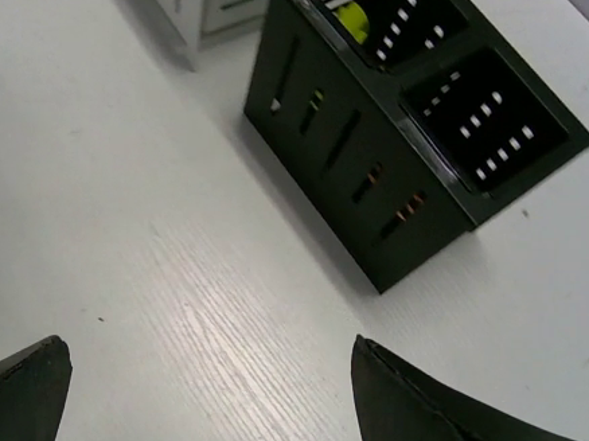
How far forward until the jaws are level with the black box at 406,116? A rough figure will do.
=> ~18 centimetres
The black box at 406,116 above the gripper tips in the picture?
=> yes
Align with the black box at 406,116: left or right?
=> right
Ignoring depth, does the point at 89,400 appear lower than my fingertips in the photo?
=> yes
